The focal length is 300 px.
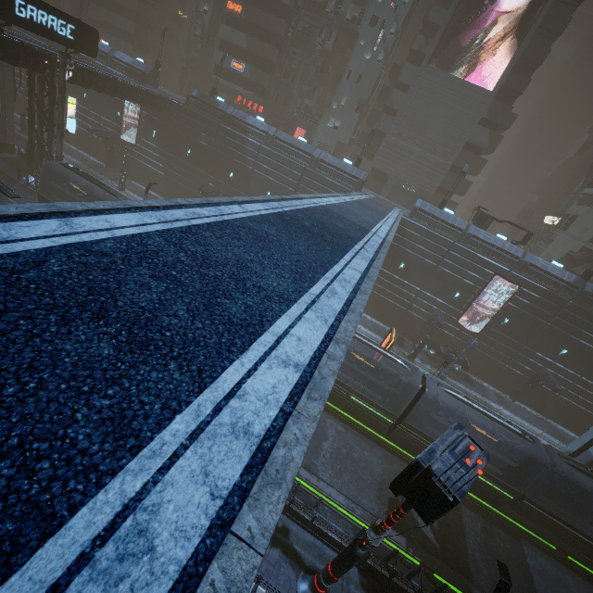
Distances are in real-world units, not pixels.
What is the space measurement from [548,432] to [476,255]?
19.6 meters

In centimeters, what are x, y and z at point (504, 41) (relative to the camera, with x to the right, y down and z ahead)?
(3245, -3982, 4625)

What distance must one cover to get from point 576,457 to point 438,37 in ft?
143

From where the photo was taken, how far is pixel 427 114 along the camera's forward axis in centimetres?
3706

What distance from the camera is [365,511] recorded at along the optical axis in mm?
15852

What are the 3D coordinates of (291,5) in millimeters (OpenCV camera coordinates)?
(-646, -36948, 37594)

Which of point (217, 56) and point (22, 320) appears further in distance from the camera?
point (217, 56)

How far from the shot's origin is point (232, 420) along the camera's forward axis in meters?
2.72

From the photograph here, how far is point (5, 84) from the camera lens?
30.0 meters

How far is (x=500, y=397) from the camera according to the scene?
1280 inches

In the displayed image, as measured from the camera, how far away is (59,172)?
2505cm

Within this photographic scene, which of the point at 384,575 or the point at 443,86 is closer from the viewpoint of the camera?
the point at 384,575

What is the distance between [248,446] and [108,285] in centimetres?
251

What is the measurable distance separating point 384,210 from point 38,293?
1043 inches

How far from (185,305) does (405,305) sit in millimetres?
33629

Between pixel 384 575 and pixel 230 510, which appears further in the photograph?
pixel 384 575

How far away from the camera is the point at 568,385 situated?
3114 centimetres

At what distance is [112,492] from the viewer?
1927mm

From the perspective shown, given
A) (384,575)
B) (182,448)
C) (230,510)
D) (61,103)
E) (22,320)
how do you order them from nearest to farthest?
1. (230,510)
2. (182,448)
3. (22,320)
4. (384,575)
5. (61,103)

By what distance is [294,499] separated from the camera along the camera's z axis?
13.2 m

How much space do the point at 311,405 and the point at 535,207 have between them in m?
73.1

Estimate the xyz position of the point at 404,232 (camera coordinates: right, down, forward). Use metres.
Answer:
(11.63, -6.94, 31.94)

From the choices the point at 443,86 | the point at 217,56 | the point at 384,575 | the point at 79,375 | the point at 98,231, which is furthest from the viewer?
the point at 217,56
